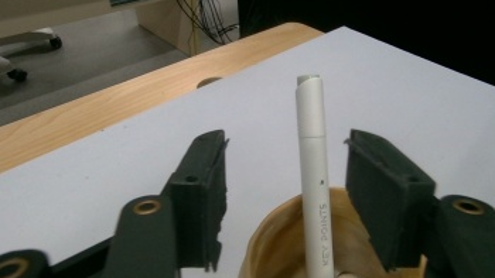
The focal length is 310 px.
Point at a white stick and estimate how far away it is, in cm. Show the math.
Location: (310, 91)
Endpoints: (301, 189), (327, 188)
Apparent size = √((327 - 301)² + (189 - 188)²) = 26 px
True size ≈ 1.1 cm
Distance = focal length × true size / apparent size = 310 × 1.1 / 26 = 13.1 cm
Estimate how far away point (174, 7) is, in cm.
154.4
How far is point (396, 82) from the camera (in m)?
0.381
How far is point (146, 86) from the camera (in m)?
0.377
